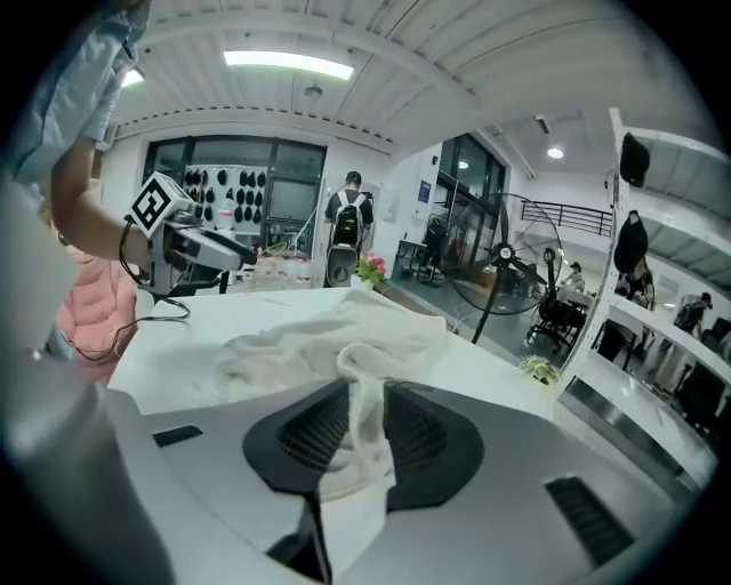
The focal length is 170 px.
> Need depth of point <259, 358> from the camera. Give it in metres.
roughly 0.235 m
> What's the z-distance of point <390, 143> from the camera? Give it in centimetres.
roughly 258.4 cm
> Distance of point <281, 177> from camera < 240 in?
yes
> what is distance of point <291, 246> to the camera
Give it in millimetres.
roughly 2922 mm
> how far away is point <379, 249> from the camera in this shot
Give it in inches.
roughly 114.6 in
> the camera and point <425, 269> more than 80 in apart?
yes
